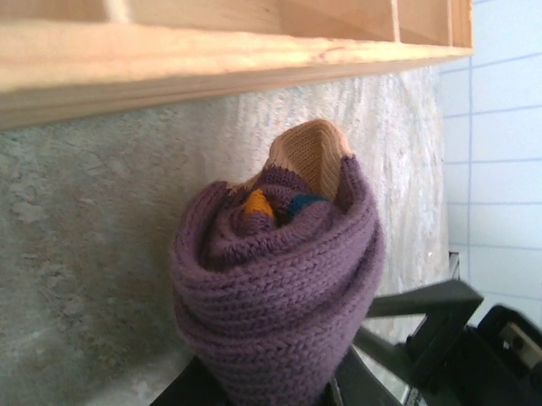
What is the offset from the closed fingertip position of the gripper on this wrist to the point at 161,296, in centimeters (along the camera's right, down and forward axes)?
(-3.4, -0.5, 0.5)

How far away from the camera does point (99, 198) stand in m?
0.086

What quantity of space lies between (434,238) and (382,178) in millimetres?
193

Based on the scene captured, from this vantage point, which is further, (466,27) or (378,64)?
(466,27)

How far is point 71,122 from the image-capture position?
80 millimetres

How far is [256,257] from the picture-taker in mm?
63

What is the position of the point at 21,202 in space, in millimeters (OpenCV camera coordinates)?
(-55, 0, 72)

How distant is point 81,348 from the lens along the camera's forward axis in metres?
0.083

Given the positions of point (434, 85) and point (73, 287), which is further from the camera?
point (434, 85)

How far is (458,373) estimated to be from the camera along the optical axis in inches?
6.87

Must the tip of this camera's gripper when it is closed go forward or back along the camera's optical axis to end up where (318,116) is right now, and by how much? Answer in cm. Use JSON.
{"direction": "forward", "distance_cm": 7.9}

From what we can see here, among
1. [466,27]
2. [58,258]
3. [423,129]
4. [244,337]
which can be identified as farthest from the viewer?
[423,129]

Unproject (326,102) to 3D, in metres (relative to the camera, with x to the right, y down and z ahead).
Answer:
(0.031, -0.056, 0.181)

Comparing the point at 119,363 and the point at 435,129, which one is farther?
the point at 435,129

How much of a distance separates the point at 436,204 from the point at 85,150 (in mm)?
412

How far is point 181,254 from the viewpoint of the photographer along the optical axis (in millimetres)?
69

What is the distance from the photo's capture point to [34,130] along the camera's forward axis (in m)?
0.074

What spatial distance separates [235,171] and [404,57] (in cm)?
7.7

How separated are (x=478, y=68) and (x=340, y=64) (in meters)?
0.452

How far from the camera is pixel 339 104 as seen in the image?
0.193 meters

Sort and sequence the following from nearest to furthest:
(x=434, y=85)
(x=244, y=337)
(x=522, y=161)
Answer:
(x=244, y=337), (x=434, y=85), (x=522, y=161)

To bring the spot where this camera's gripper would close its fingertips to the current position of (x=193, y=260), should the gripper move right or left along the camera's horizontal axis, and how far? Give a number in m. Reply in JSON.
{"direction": "left", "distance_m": 0.017}

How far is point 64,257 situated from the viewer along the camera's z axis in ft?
0.261

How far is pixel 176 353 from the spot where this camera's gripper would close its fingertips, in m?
0.036

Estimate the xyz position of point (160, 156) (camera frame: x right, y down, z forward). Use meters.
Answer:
(-0.033, -0.015, 0.100)

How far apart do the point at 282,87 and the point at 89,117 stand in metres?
0.088

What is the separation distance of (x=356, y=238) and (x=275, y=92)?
0.099 meters
